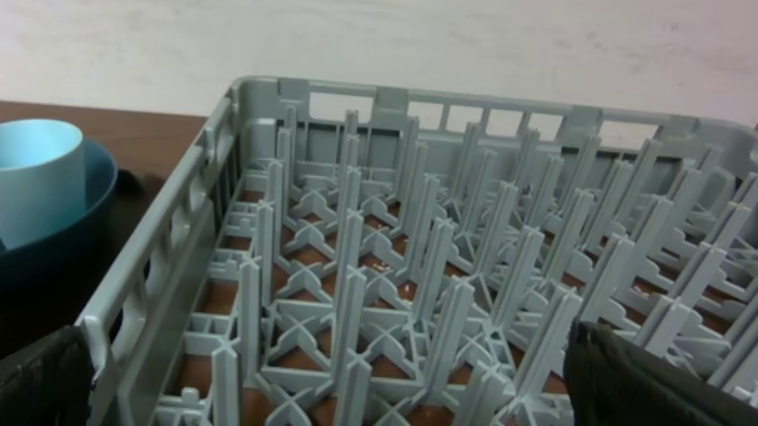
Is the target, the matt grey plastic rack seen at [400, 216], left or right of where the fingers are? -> right
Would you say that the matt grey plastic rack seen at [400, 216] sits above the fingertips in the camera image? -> yes
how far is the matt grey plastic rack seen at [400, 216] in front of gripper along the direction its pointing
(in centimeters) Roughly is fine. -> 30 cm
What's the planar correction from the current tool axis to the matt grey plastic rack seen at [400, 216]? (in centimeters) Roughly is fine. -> 7 cm to the right; 12 cm down
